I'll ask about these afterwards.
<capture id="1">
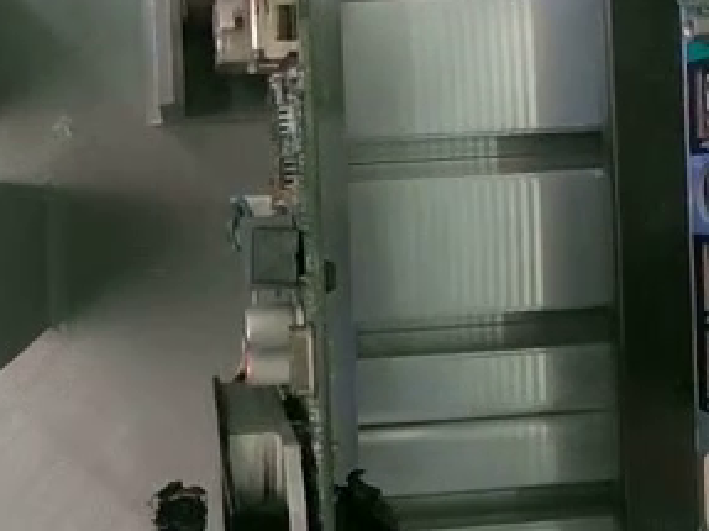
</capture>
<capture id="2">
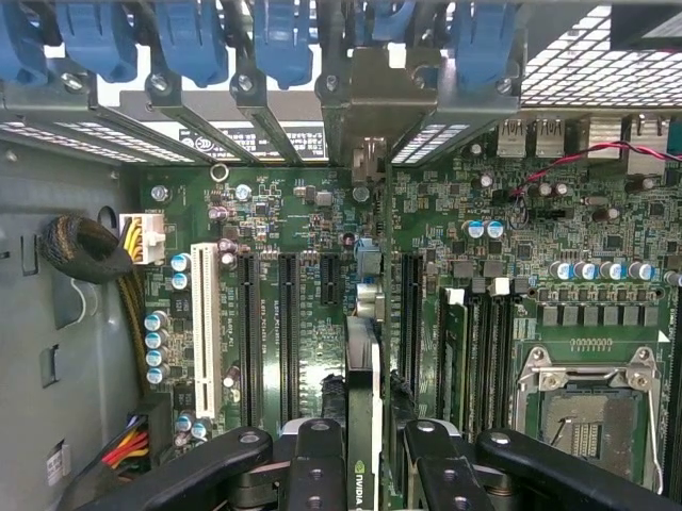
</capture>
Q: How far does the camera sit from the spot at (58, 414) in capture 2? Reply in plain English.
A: 16.0 cm from the camera.
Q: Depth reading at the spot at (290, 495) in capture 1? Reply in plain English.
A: 13.9 cm or so.
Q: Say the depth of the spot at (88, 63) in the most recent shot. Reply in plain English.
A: The depth is 8.8 cm.
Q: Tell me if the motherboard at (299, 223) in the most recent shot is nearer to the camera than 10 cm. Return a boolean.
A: False
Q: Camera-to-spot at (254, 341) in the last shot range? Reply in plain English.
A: The camera is 21.5 cm from the spot at (254, 341) in the last shot.
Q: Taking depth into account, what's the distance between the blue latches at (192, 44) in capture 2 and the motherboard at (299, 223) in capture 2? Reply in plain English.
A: I'd say 12.9 cm.
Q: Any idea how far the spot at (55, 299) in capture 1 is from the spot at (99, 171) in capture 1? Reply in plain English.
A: Around 2.9 cm, point to point.
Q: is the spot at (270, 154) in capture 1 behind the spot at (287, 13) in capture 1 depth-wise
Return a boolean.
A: True
